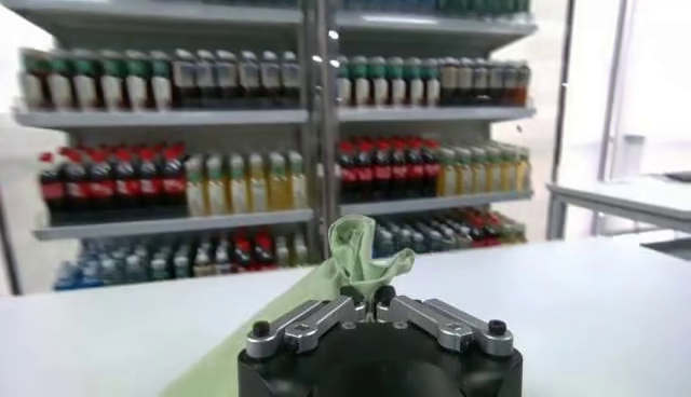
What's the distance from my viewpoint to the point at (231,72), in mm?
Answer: It's roughly 1202 mm from the lens.
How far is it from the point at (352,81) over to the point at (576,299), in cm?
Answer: Roughly 105.2 cm.
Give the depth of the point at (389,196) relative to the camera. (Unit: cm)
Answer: 142.4 cm or so.
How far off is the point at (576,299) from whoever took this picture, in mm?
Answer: 508 mm.
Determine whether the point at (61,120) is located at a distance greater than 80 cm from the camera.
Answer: Yes.
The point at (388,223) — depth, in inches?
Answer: About 61.8 in.
